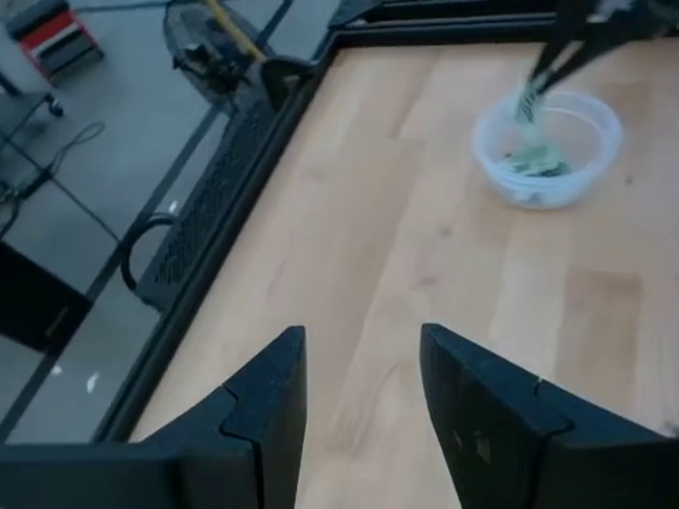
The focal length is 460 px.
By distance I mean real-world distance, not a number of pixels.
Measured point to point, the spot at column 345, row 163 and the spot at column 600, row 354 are 0.9 feet apart.
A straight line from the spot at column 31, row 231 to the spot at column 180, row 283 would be 6.6 feet long.
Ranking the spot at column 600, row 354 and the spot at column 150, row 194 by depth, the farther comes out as the spot at column 150, row 194.
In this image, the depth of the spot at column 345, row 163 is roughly 1.6 feet.
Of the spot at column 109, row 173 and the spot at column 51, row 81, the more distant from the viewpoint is the spot at column 51, row 81.
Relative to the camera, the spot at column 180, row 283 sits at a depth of 1.4 feet.
